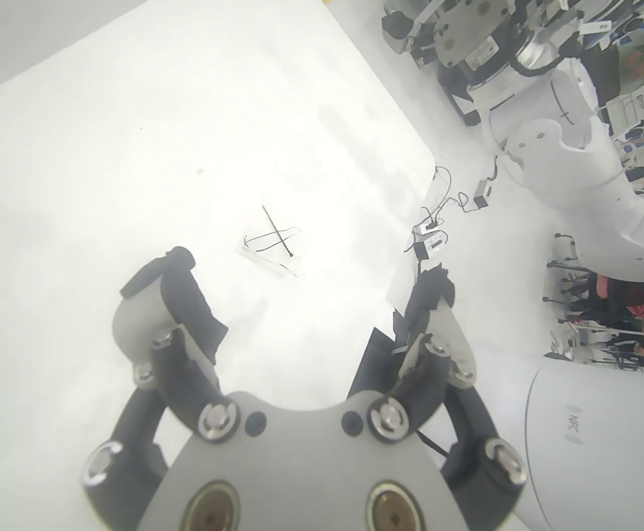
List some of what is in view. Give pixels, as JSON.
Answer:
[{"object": "zip tie", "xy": [277, 232]}]

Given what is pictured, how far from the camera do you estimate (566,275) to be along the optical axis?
3.114 metres

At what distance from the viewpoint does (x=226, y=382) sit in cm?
31.8

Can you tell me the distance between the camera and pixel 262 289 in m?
0.357

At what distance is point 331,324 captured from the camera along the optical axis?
0.413 meters

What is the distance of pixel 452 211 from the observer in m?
1.911

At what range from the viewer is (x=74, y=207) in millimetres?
258

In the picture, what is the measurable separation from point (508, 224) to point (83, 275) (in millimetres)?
3323

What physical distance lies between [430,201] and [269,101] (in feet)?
5.644

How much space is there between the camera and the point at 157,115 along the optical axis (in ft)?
1.011

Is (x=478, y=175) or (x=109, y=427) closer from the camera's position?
(x=109, y=427)

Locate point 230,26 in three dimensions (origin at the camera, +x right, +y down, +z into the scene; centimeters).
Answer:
(-13.2, -39.2, 37.1)

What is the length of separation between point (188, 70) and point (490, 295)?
265.6 centimetres

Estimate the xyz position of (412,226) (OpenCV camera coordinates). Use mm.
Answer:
(254, -93, 556)

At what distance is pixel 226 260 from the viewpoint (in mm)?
334

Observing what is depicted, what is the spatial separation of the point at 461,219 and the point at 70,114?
2.371m

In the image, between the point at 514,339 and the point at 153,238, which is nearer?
the point at 153,238

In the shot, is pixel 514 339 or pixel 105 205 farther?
pixel 514 339
